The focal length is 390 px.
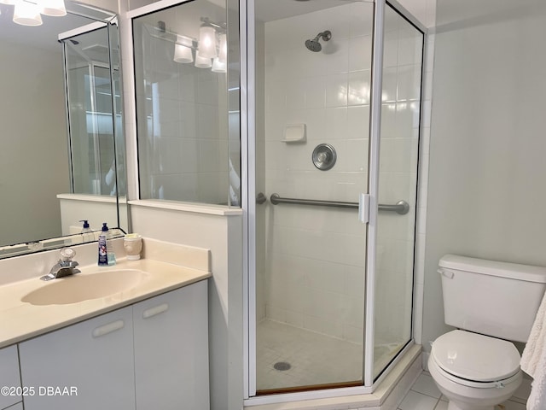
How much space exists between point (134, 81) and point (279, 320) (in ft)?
5.00

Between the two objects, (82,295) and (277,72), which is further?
(277,72)

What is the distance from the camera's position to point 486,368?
169 centimetres

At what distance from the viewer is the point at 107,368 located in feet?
4.34

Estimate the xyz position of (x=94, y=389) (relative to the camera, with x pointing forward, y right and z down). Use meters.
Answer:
(1.28, -0.59, 0.61)

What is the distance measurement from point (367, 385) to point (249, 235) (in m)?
0.99

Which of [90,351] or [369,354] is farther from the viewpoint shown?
[369,354]

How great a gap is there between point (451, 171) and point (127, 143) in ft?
5.94

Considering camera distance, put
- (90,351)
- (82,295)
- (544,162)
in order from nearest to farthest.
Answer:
(90,351) < (82,295) < (544,162)

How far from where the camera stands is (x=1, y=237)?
5.08ft

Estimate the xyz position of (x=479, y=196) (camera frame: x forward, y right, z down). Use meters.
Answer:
(2.15, 1.15, -0.05)

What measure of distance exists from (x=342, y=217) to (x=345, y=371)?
2.75ft

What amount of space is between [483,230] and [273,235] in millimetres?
1170

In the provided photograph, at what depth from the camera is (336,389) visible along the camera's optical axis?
1.93 meters

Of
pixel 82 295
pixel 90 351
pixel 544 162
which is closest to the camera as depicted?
pixel 90 351

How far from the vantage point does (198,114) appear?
2.04 meters

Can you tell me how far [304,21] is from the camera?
7.00 feet

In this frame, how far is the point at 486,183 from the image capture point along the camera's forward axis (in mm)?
2115

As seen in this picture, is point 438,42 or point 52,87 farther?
point 438,42

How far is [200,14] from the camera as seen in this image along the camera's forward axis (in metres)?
1.94

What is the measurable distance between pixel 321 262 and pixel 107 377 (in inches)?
55.0

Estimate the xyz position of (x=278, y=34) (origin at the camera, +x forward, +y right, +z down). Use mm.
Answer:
(2066, 30, -913)

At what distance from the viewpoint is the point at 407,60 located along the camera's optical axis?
7.00 feet
